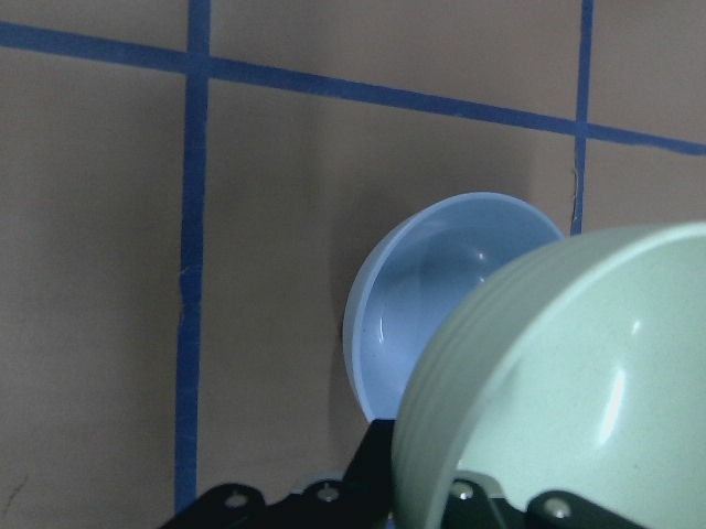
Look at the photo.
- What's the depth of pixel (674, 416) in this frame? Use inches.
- Roughly 6.3 inches.
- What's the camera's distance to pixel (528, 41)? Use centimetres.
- Pixel (528, 41) sits about 31.3 centimetres away.
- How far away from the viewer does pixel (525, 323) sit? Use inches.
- I'd say 4.0 inches.
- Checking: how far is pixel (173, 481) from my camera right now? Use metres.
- Somewhere near 0.242 metres.
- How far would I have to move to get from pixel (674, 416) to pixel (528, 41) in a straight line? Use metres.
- Around 0.240 metres.
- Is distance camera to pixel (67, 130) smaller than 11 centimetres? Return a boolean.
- false
